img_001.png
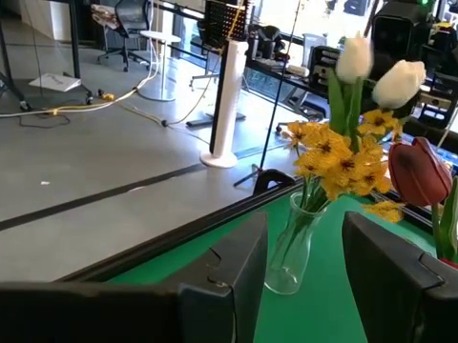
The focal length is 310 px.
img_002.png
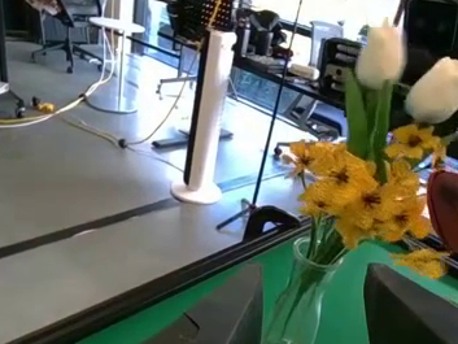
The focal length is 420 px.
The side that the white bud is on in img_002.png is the right.
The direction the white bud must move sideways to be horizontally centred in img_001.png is left.
